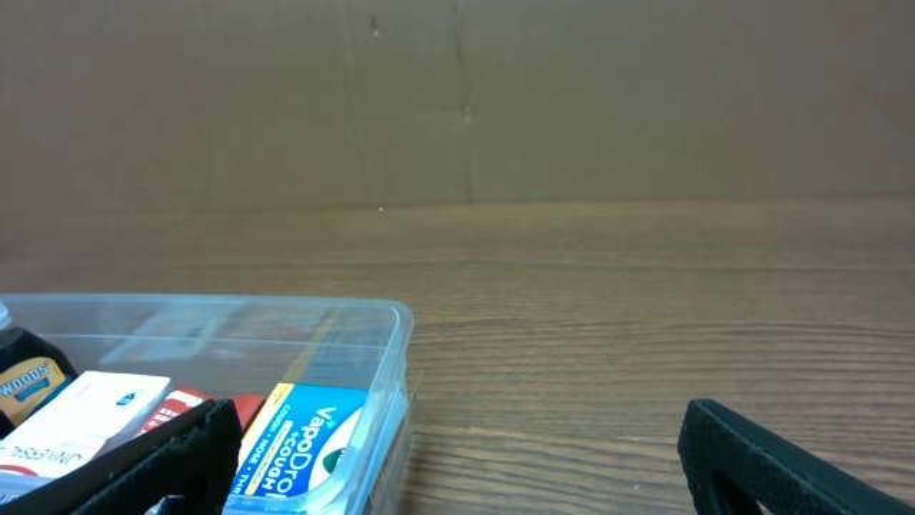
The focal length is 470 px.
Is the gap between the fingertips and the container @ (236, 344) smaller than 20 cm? no
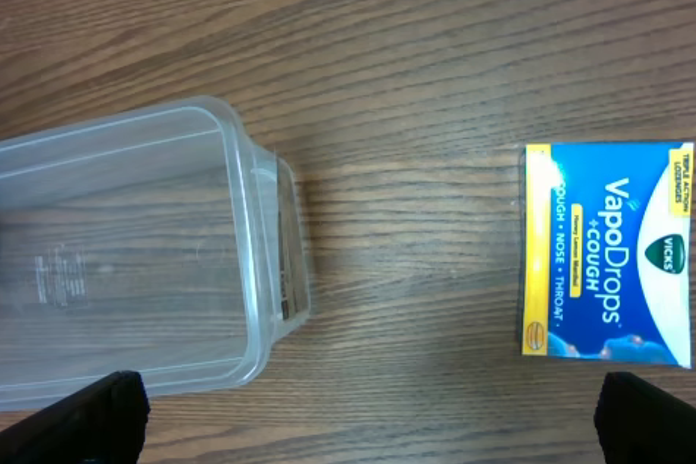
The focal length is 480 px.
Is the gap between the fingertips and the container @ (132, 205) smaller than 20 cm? no
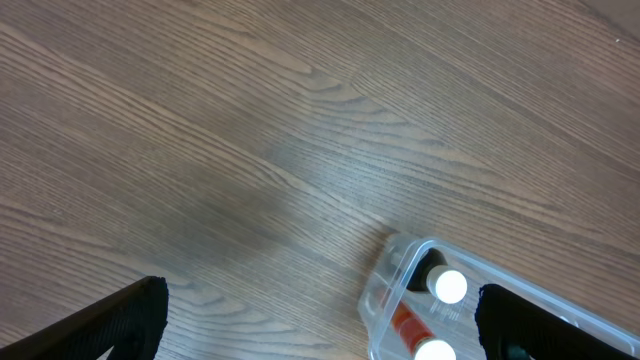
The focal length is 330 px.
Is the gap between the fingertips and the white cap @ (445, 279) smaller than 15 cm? no
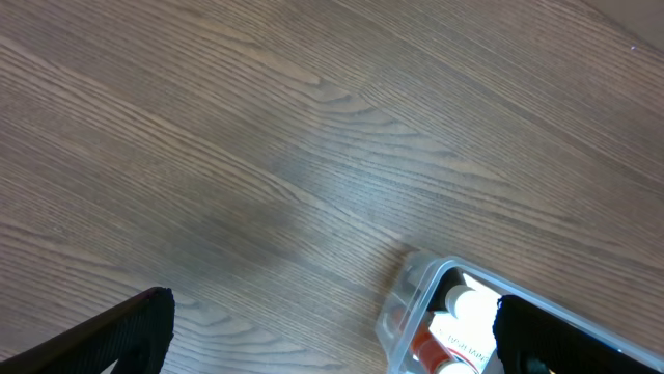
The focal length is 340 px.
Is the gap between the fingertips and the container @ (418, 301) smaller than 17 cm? no
